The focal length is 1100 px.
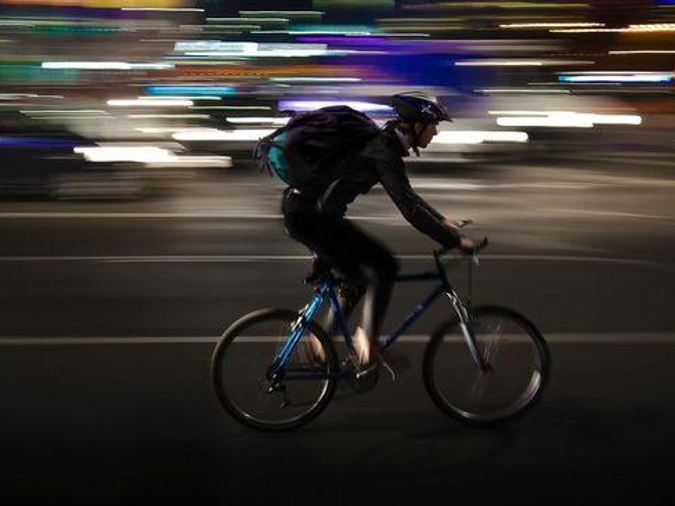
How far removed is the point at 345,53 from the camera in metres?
34.5

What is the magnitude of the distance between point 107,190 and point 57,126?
1150mm

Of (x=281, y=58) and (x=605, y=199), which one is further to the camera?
(x=281, y=58)

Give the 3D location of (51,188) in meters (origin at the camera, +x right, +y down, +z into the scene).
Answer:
(-4.17, -0.94, 16.24)

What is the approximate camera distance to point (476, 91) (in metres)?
23.1

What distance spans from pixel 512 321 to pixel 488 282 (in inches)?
166

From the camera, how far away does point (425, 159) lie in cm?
2145

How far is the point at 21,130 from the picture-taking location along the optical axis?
52.6 feet

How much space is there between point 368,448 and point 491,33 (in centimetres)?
4274

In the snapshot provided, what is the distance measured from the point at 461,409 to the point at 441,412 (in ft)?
0.54

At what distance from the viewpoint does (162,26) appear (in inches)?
1555

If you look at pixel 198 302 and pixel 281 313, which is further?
pixel 198 302

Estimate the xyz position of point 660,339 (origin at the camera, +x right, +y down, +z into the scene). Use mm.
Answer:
(2180, 584, 7359)

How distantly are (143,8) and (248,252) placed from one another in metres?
25.8

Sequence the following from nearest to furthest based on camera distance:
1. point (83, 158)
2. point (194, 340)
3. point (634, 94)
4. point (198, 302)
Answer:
point (194, 340), point (198, 302), point (83, 158), point (634, 94)

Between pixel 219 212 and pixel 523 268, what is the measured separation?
5898mm

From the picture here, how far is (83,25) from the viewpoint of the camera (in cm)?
2291

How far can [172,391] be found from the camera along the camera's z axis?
19.8 feet

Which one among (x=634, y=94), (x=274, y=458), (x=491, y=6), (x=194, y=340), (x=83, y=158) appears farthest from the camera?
(x=491, y=6)

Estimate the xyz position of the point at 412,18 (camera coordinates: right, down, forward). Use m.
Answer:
(3.11, -9.67, 45.29)

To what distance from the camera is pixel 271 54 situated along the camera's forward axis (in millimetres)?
51552

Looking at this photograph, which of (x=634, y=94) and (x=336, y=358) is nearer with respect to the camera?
(x=336, y=358)

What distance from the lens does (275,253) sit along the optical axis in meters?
11.3
